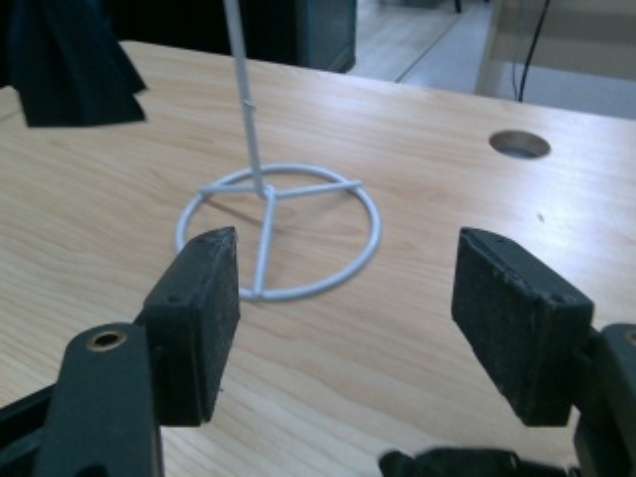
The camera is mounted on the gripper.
Operator: The spot at (609, 88) — depth in centimeters?
Robot: Around 192.0 centimetres
Operator: Calculate the distance from the spot at (474, 289) to the spot at (348, 275). [centimeters]
Robot: Around 16.5 centimetres
Operator: what is distance of the spot at (633, 34) to the camera
[centimeters]
Robot: Around 117.8 centimetres
